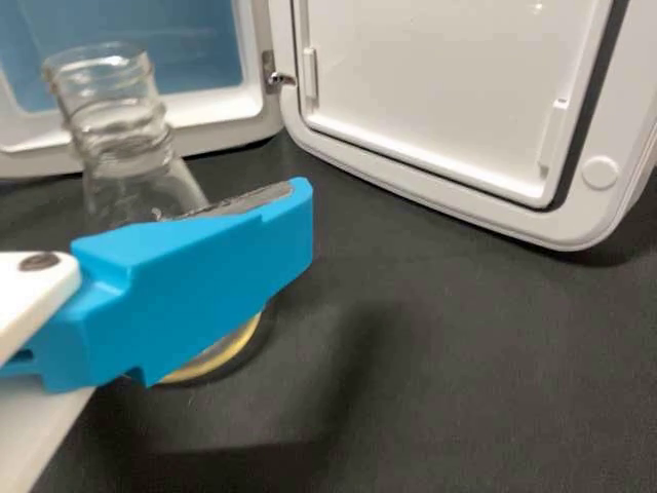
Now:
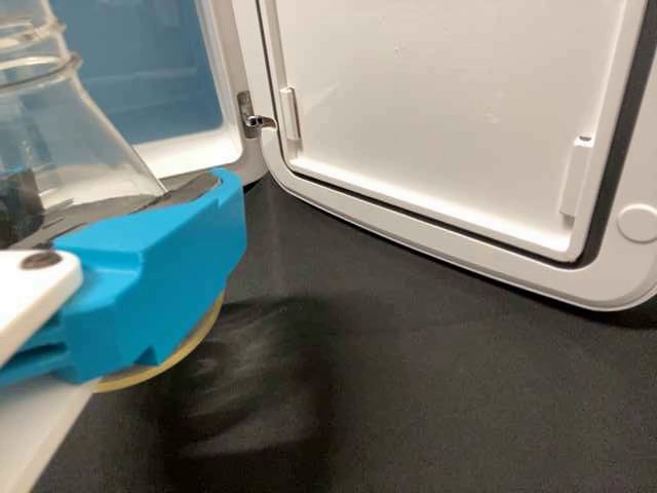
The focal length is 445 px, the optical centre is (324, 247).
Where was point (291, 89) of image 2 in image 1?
[313, 50]
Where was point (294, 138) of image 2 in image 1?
[312, 95]
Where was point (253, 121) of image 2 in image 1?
[274, 79]
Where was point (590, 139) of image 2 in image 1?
[566, 101]
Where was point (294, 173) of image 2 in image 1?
[309, 128]
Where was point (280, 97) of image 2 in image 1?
[303, 57]
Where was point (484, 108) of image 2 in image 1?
[482, 72]
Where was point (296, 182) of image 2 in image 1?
[310, 137]
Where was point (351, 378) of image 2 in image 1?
[354, 293]
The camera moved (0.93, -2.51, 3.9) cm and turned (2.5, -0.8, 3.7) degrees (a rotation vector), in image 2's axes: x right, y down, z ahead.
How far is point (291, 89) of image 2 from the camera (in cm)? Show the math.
In image 1: (313, 50)
Lens distortion: small
Corrected for the turn = (313, 50) rotated by (-2.5, 0.8, -3.7) degrees = (308, 74)
Shift in x = 308 − 291 = 17 px
Pixels from centre = 308 − 324 = -16 px
Depth = (focal length × move right − pixels from centre × move ahead) ÷ shift = (445 × 0.93 − (-16) × 3.9) ÷ 17 = (413.85 − (-62.4)) ÷ 17 = 476.25 ÷ 17 = 28.0 cm
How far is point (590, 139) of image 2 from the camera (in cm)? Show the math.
In image 1: (566, 101)
Lens distortion: small
Corrected for the turn = (566, 101) rotated by (-2.5, 0.8, -3.7) degrees = (561, 106)
Shift in y = 106 − 139 = -33 px
Pixels from centre = 106 − 247 = -141 px
Depth = (focal length × move down − pixels from centre × move ahead) ÷ shift = (445 × (-2.51) − (-141) × 3.9) ÷ (-33) = (-1116.95 − (-549.9)) ÷ (-33) = -567.05 ÷ (-33) = 17.2 cm
